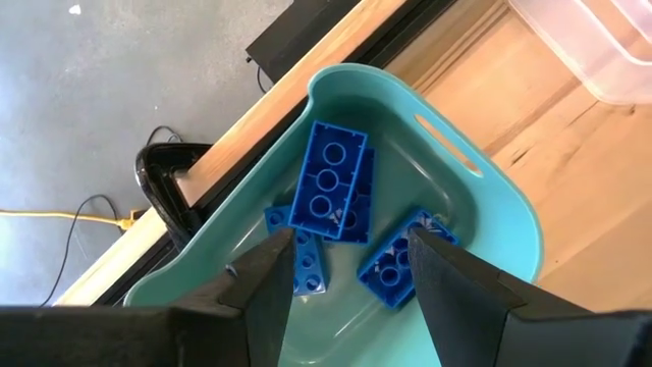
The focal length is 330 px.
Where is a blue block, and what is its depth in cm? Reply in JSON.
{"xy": [336, 143], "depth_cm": 19.1}
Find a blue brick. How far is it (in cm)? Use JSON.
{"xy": [311, 275], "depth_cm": 22.7}
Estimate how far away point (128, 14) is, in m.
1.141
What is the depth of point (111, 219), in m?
1.224
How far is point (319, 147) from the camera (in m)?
0.194
